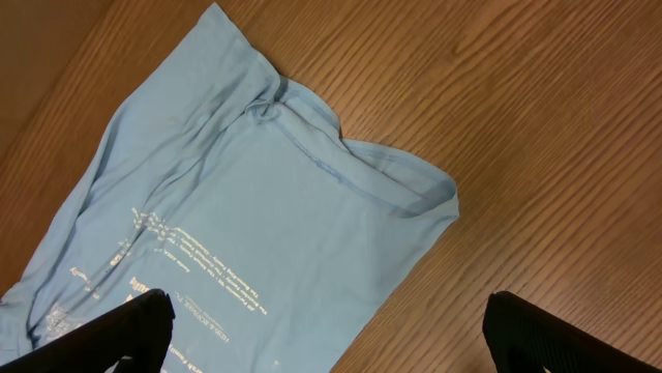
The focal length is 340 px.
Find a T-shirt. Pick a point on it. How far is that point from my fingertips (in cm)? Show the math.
Where the fingertips would meet: at (327, 308), depth: about 9.5 cm
T-shirt: at (233, 208), depth: about 40.9 cm
Forward = object depth - fingertip depth = 40.9 - 9.5 = 31.4 cm
Right of the fingertips: about -11.5 cm
Down from the fingertips: about -0.6 cm
Total distance = sqrt(forward^2 + right^2 + down^2) = sqrt(31.4^2 + (-11.5)^2 + (-0.6)^2) = 33.4 cm
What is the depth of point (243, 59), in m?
0.402
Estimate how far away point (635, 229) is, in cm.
33.1
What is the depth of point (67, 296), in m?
0.457
